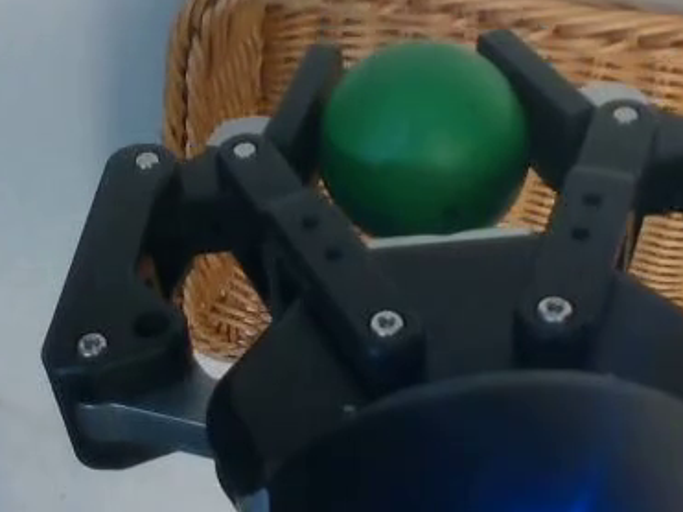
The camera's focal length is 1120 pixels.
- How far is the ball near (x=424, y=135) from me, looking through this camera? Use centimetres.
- Its depth is about 18.7 centimetres.
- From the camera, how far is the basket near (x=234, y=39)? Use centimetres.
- Maybe 39.9 centimetres.
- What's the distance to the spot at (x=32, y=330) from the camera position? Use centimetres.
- I'd estimate 57.6 centimetres.
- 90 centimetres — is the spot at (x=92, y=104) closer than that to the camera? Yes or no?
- Yes
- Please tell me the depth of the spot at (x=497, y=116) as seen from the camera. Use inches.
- It's roughly 7.6 inches from the lens.
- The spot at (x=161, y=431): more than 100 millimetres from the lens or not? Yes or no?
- Yes
